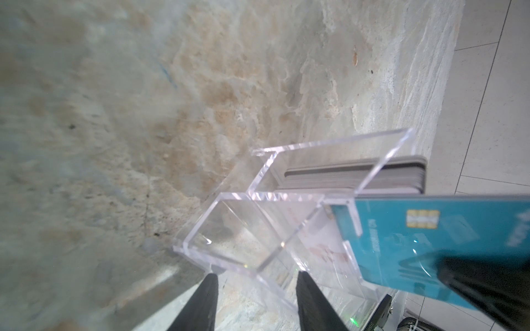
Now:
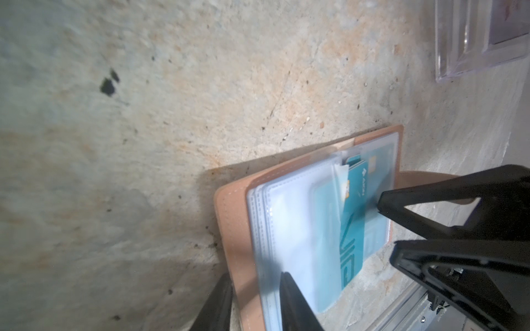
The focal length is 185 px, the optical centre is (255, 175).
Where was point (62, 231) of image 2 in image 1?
out of view
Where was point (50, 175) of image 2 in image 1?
out of view
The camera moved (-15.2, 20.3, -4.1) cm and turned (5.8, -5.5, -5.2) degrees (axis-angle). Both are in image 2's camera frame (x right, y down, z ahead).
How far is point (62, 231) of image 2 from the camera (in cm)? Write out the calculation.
In image 1: out of view, so can't triangulate
Depth by eye ≈ 6.0 cm
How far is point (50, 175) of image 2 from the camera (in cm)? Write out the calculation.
In image 1: out of view, so can't triangulate
Depth by eye ≈ 5.6 cm
